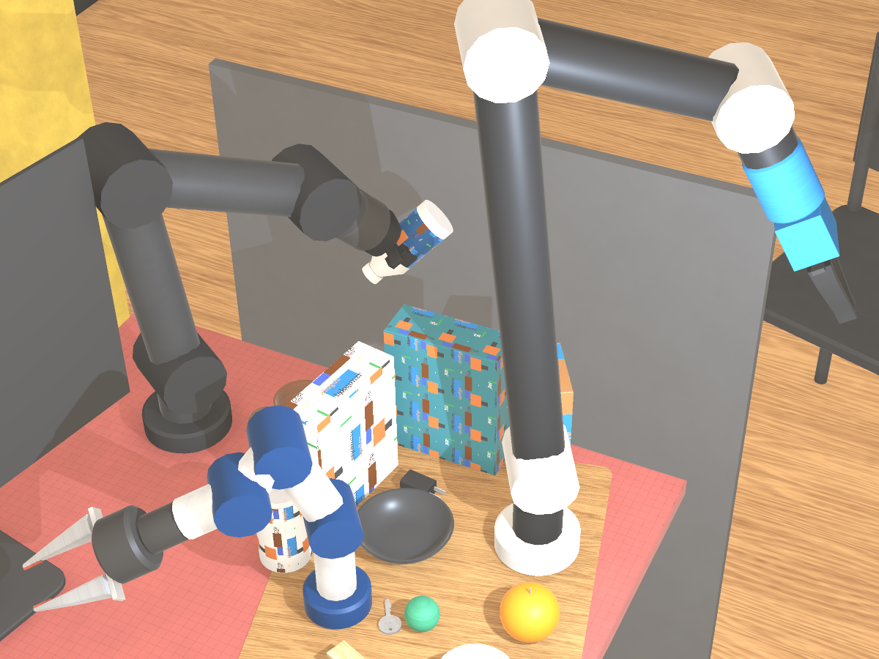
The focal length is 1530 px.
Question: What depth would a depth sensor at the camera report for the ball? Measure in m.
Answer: 1.8 metres.

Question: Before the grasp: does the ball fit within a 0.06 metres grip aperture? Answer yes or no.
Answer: Yes.

